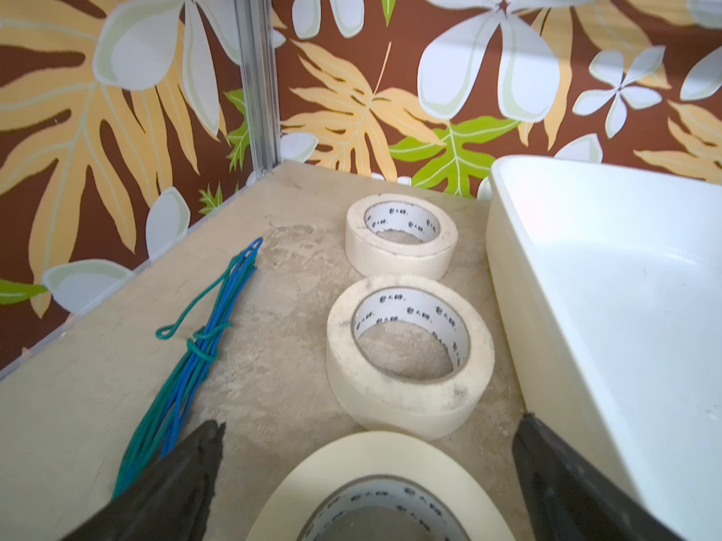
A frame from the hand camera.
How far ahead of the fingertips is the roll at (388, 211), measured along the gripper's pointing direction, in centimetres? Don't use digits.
twenty-eight centimetres
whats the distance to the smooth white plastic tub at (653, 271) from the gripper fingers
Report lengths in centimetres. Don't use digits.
forty-one centimetres
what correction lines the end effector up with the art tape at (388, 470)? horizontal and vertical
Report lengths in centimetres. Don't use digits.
one centimetre to the right, then six centimetres down
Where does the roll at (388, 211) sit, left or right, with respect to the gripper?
right
